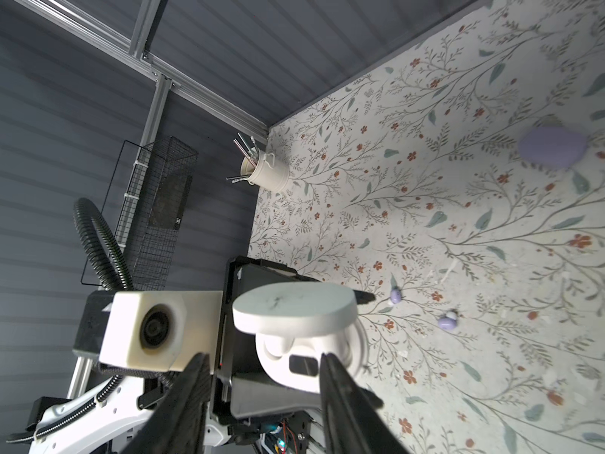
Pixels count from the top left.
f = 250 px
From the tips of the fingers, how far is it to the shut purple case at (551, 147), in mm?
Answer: About 433 mm from the shut purple case at (551, 147).
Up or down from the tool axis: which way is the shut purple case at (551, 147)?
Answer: To aim directly at the shut purple case at (551, 147), the end effector must shift, in its own frame, up.
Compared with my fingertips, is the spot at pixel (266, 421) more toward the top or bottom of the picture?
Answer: The spot at pixel (266, 421) is closer to the bottom edge than the fingertips.
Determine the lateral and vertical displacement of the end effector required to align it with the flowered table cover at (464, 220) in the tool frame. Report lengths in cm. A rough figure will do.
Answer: The sideways and vertical offset from the gripper's axis to the flowered table cover at (464, 220) is 30 cm to the right and 8 cm down.
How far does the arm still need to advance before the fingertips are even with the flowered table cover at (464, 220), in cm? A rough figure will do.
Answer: That'd be 29 cm.
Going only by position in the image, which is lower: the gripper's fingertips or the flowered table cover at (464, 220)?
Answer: In the image, the gripper's fingertips appear lower than the flowered table cover at (464, 220).
